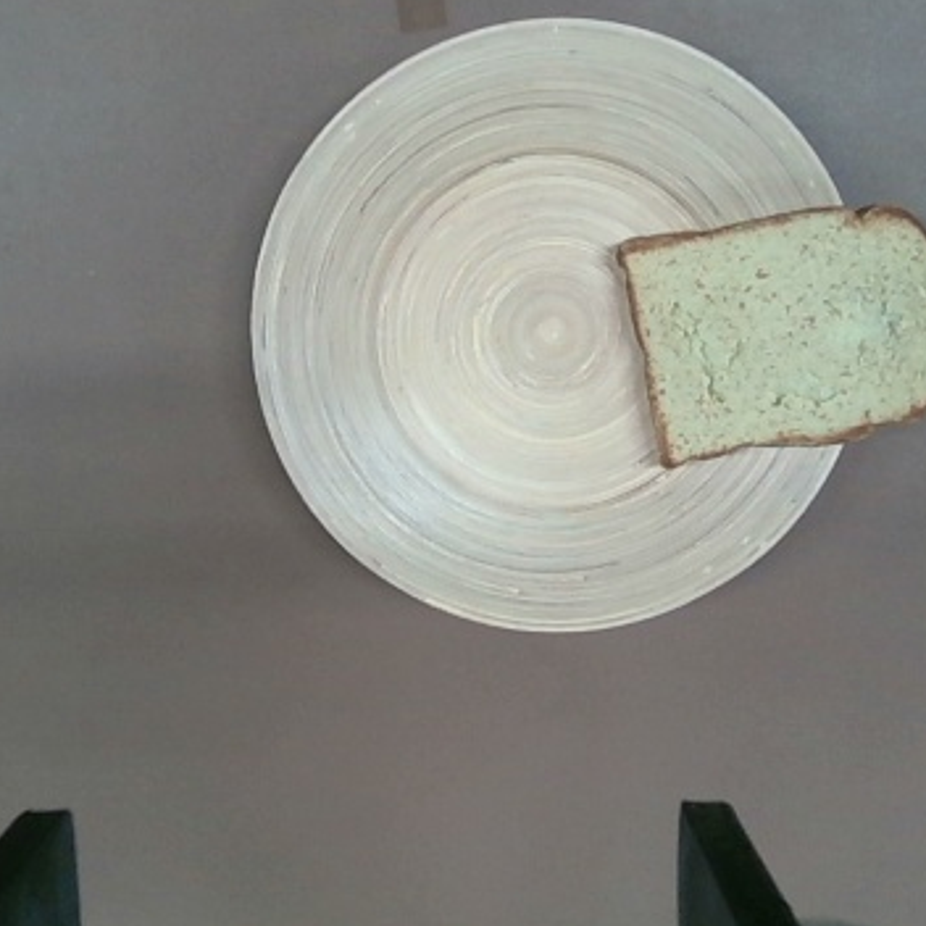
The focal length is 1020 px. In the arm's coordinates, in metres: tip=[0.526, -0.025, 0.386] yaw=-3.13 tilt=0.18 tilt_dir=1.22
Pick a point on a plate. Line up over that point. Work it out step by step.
Plate: at (448, 364)
Spot straight below the gripper: (473, 373)
Gap right in the image: about -0.013 m
Gap up in the image: about 0.005 m
Image right, in the arm's axes = (cos(yaw), sin(yaw)) = (cos(-3.13), sin(-3.13)) = (-1.000, -0.012)
Image up, in the arm's axes = (-sin(yaw), cos(yaw)) = (0.012, -1.000)
Move = gap right * image right + gap up * image up = -0.013 * (-1.000, -0.012) + 0.005 * (0.012, -1.000) = (0.013, -0.005) m
New position = tip + move = (0.526, -0.025) + (0.013, -0.005) = (0.539, -0.030) m
Distance to move = sqrt(0.013^2 + (-0.005)^2) = 0.014 m
Lined up before the move (within 0.02 m)? 0.014 < 0.02, so yes
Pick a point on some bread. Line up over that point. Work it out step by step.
Bread: at (793, 330)
Spot straight below the gripper: (473, 373)
Gap right in the image: about 0.152 m
Gap up in the image: about 0.028 m
Image right, in the arm's axes = (cos(yaw), sin(yaw)) = (cos(-3.13), sin(-3.13)) = (-1.000, -0.012)
Image up, in the arm's axes = (-sin(yaw), cos(yaw)) = (0.012, -1.000)
Move = gap right * image right + gap up * image up = 0.152 * (-1.000, -0.012) + 0.028 * (0.012, -1.000) = (-0.152, -0.030) m
New position = tip + move = (0.526, -0.025) + (-0.152, -0.030) = (0.374, -0.055) m
Distance to move = sqrt((-0.152)^2 + (-0.030)^2) = 0.155 m
Lined up before the move (within 0.02 m)? 0.155 >= 0.02, so no
